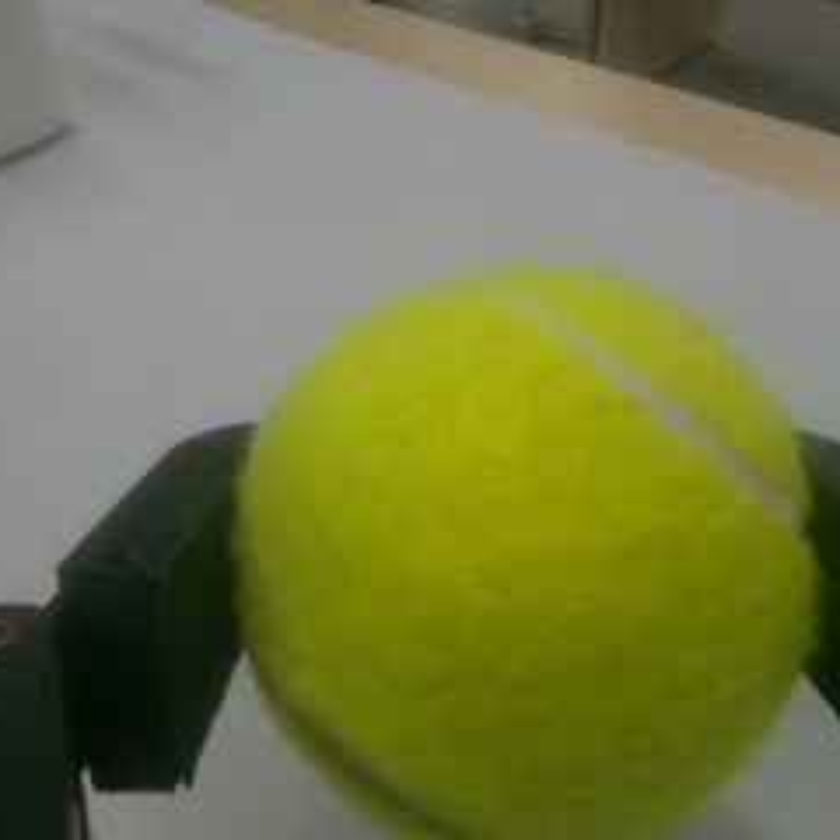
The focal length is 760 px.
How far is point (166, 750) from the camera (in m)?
0.067
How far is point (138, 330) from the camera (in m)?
0.227
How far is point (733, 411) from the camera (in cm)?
7.4
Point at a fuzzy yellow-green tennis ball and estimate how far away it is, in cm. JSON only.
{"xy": [526, 572], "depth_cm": 6.6}
